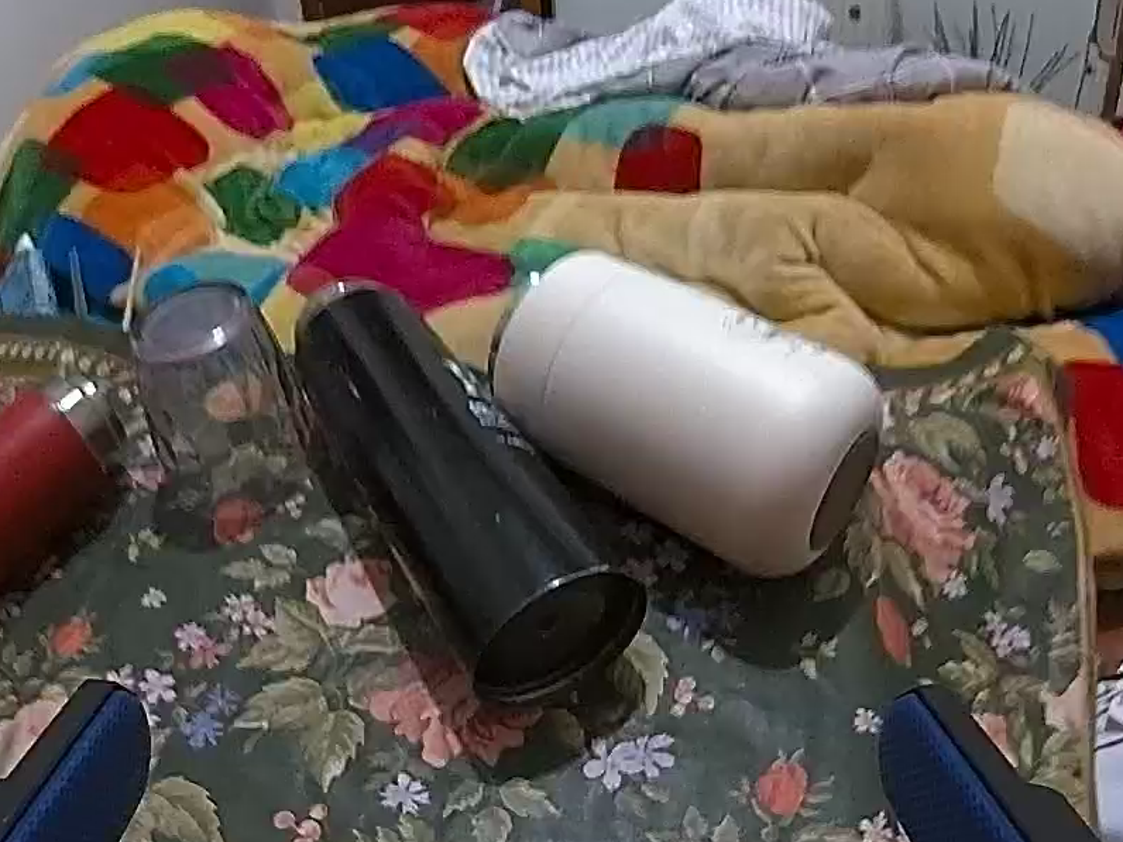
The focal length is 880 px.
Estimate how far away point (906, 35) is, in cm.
179.9
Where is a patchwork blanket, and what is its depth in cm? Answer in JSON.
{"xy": [199, 144], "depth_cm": 82.1}
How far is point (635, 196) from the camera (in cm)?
71.7
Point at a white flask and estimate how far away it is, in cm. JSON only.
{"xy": [725, 425], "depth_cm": 27.7}
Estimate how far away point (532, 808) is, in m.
0.26
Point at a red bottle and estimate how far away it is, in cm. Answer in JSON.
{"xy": [35, 468], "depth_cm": 34.0}
